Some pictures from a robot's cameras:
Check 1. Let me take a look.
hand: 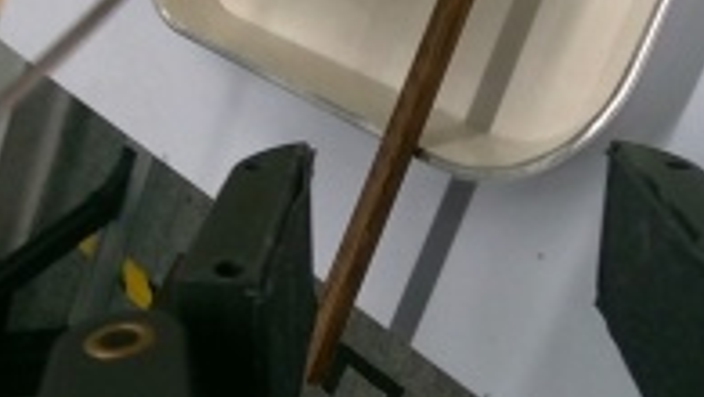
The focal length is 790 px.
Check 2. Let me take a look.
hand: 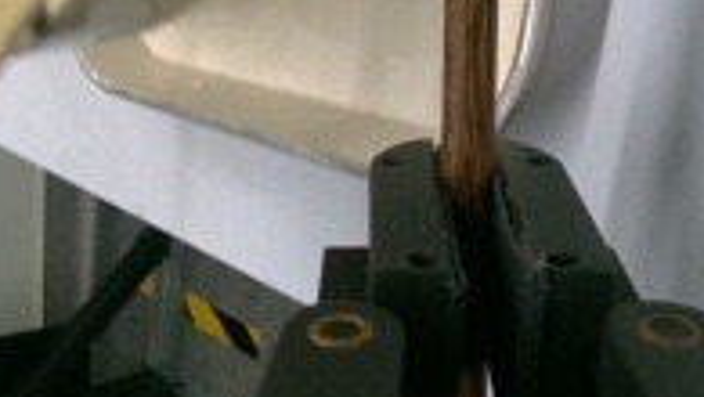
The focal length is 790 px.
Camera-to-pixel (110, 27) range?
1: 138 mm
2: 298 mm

1: 138 mm

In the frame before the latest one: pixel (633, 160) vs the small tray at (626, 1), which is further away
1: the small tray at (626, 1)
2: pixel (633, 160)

1: the small tray at (626, 1)

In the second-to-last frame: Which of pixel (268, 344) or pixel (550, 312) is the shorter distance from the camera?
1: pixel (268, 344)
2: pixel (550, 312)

1: pixel (268, 344)

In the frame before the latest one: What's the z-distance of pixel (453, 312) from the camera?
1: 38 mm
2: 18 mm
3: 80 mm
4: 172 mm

4: 172 mm

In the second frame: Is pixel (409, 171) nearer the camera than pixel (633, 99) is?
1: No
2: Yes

2: Yes

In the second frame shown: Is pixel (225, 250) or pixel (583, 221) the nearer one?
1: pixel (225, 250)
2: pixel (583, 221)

2: pixel (583, 221)

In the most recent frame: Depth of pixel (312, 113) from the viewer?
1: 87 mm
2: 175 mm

2: 175 mm

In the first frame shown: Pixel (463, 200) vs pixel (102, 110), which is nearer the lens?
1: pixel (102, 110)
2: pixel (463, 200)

2: pixel (463, 200)

